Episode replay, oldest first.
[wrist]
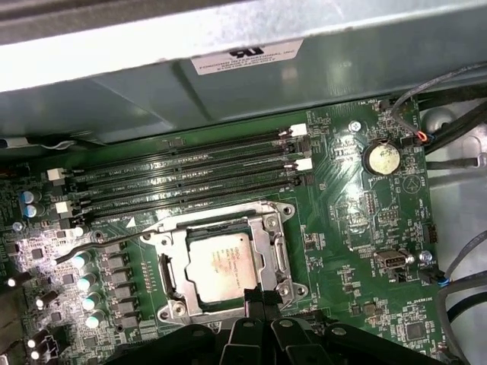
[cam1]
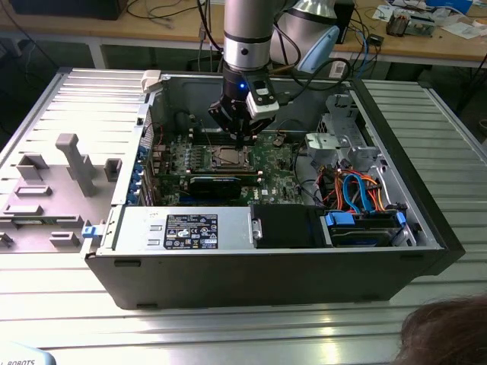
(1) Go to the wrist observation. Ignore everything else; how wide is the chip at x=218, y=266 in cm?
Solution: 4.4
